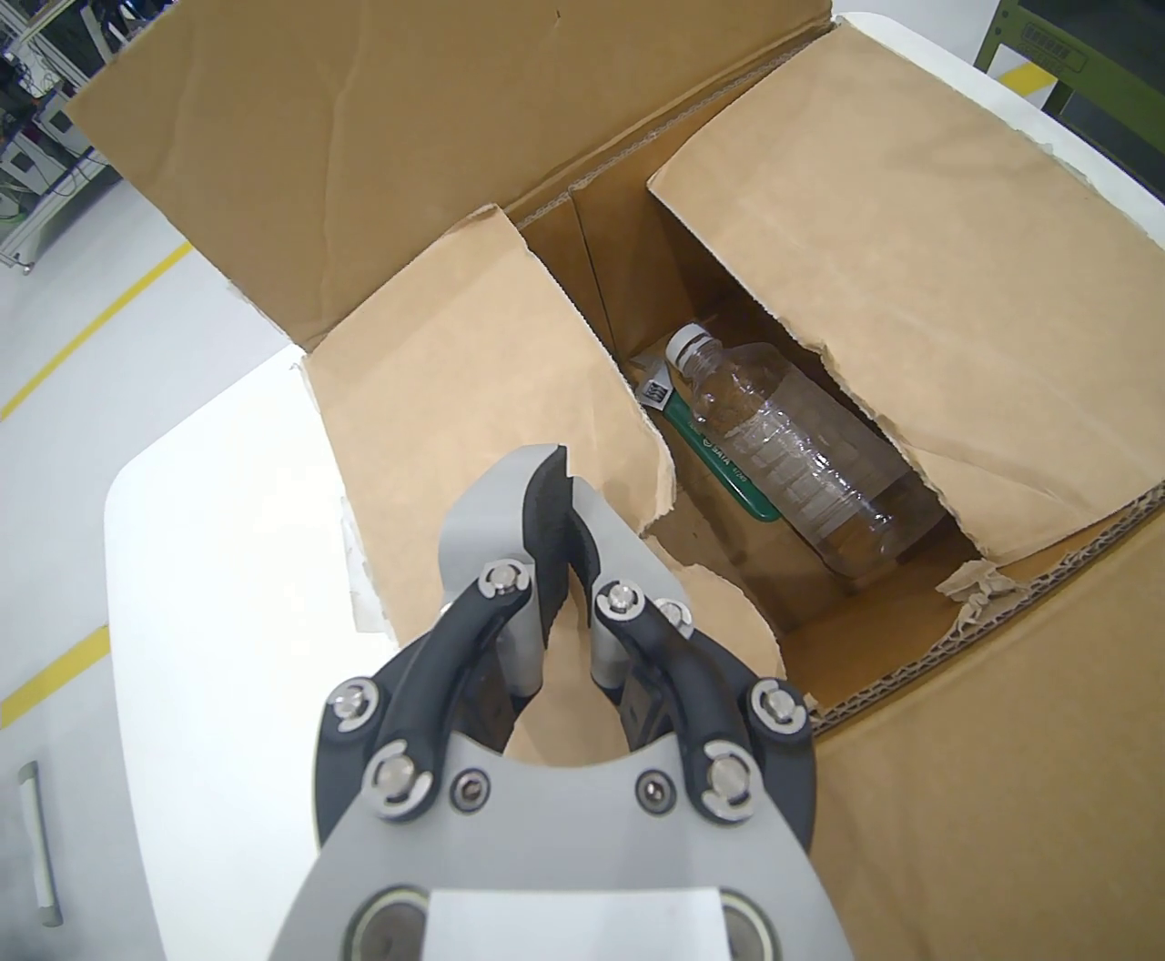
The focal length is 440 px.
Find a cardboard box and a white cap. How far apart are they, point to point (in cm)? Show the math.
Cardboard box: pixel (980, 301), depth ~ 13.1 cm
White cap: pixel (689, 335), depth ~ 28.3 cm
Difference in the image plane ~ 6.6 cm
Depth difference = 28.3 - 13.1 = 15.2 cm
Distance = sqrt(difference in the image plane**2 + depth difference**2) = sqrt(6.6**2 + 15.2**2) = 16.6 cm
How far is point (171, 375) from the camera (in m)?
1.46
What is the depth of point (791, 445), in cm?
24.3
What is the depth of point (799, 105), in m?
0.18
